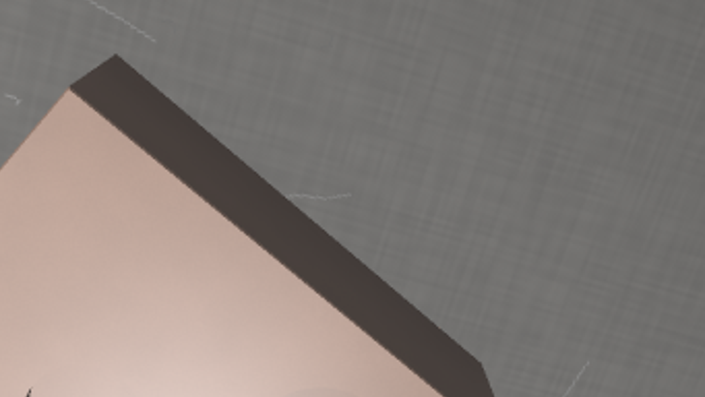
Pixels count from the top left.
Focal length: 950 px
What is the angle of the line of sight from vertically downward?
16°

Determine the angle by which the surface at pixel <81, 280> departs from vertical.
90°

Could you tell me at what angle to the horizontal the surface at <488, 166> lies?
0°

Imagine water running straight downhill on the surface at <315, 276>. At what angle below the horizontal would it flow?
89°

